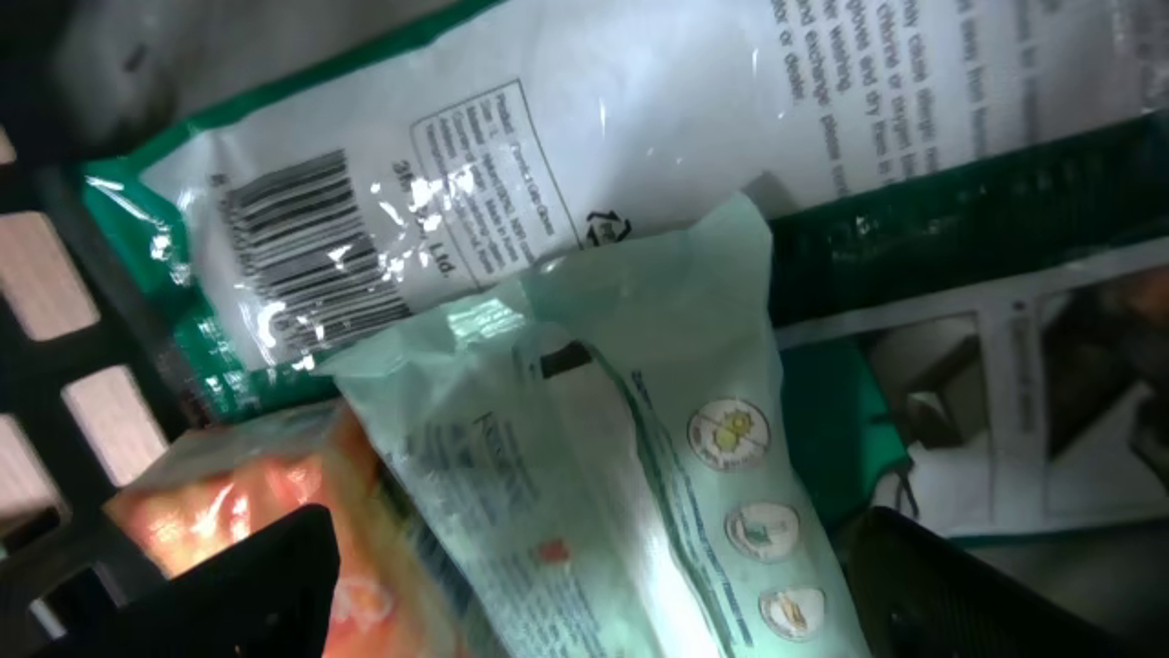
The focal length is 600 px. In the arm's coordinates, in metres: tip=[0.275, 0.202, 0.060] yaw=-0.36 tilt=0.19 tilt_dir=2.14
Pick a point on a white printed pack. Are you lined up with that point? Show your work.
White printed pack: at (494, 148)
Going straight down, the gripper lands at: (592, 500)
Offset right in the image ≈ -0.022 m
Offset up in the image ≈ 0.058 m
Image right, in the arm's axes = (cos(yaw), sin(yaw)) = (cos(-0.36), sin(-0.36)) = (0.936, -0.352)
Image up, in the arm's axes = (-sin(yaw), cos(yaw)) = (0.352, 0.936)
Move = offset right × image right + offset up × image up = -0.022 × (0.936, -0.352) + 0.058 × (0.352, 0.936) = (0.000, 0.062) m
Goal = tip + move = (0.275, 0.202) + (0.000, 0.062) = (0.275, 0.264) m
Length of the move = √(0.000² + 0.062²) = 0.062 m
Lined up (within 0.02 m)? 0.062 ≥ 0.02, so no
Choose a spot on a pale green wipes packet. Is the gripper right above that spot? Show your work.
Pale green wipes packet: at (567, 401)
Going straight down, the gripper lands at: (592, 500)
Offset right in the image ≈ -0.004 m
Offset up in the image ≈ 0.018 m
Image right, in the arm's axes = (cos(yaw), sin(yaw)) = (cos(-0.36), sin(-0.36)) = (0.936, -0.352)
Image up, in the arm's axes = (-sin(yaw), cos(yaw)) = (0.352, 0.936)
Move = offset right × image right + offset up × image up = -0.004 × (0.936, -0.352) + 0.018 × (0.352, 0.936) = (0.003, 0.018) m
Goal = tip + move = (0.275, 0.202) + (0.003, 0.018) = (0.278, 0.220) m
Length of the move = √(0.003² + 0.018²) = 0.018 m
Lined up (within 0.02 m)? 0.018 < 0.02, so yes
